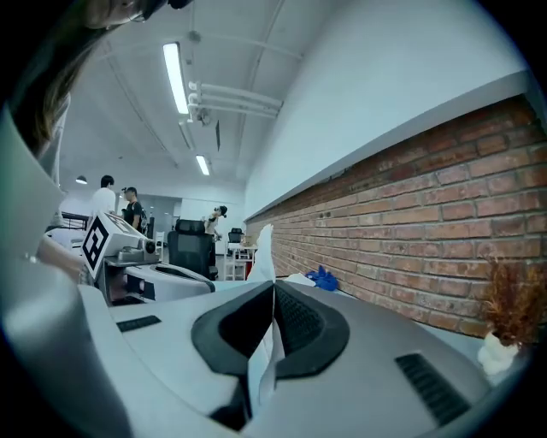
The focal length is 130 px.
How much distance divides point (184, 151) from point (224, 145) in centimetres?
156.8

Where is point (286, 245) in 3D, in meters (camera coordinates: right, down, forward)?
(0.123, 0.289, 1.355)

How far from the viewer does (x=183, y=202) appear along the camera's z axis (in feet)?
13.90

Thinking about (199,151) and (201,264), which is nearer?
(201,264)

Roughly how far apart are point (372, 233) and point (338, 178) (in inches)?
15.37

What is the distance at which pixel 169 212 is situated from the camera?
425.0cm

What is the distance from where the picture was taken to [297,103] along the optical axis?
1.03 m

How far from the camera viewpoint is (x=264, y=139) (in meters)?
2.37

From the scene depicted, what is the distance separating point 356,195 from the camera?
0.60 meters

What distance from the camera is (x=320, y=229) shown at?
0.86 m

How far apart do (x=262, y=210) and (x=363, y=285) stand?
181.7cm

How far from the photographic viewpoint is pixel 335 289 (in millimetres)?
635

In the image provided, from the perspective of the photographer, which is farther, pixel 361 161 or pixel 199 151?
pixel 199 151

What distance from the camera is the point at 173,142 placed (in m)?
2.78

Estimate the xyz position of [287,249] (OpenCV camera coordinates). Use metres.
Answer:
(0.129, 0.326, 1.315)

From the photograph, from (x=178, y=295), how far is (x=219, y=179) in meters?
5.29

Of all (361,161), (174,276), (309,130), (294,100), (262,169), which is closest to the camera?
(174,276)
